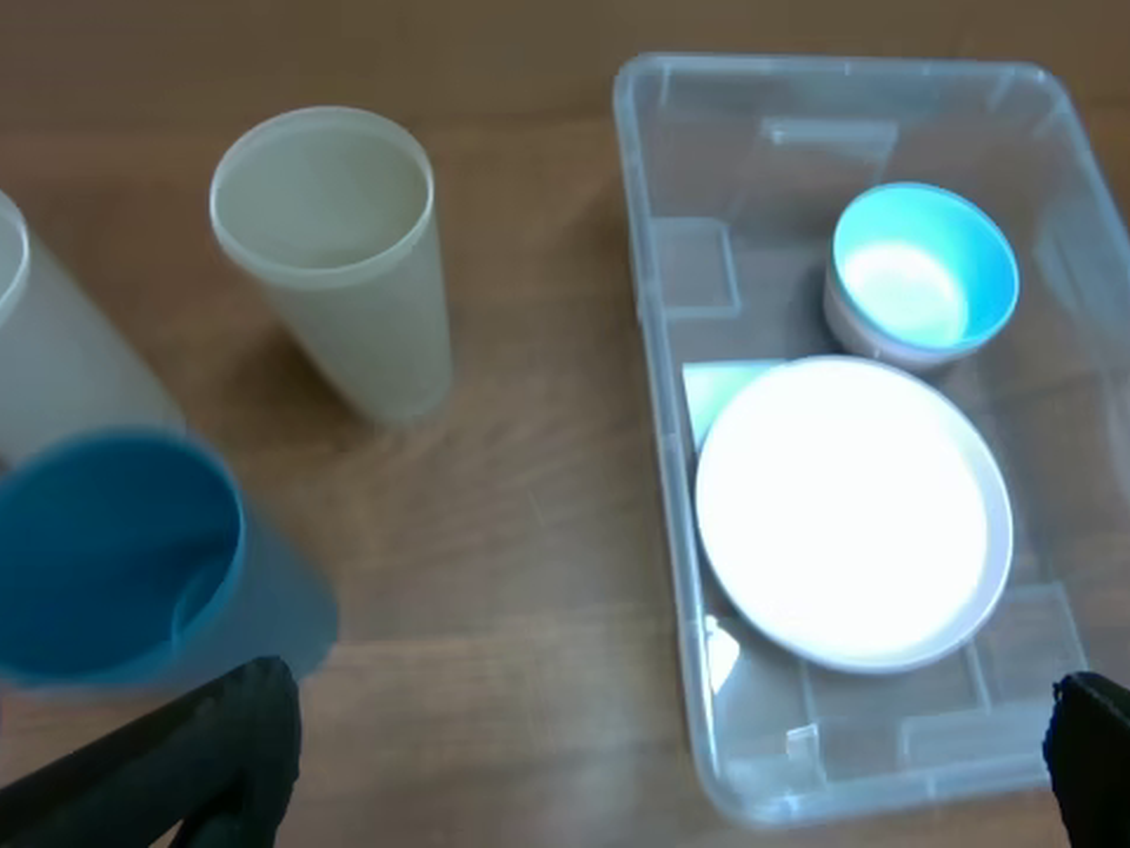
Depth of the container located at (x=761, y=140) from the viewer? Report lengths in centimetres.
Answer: 47.3 centimetres
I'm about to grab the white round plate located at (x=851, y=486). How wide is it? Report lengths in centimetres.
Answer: 18.7 centimetres
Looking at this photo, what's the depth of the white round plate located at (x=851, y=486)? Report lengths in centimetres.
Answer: 45.8 centimetres
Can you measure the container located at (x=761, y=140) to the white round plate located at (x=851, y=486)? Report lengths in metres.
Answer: 0.220 metres
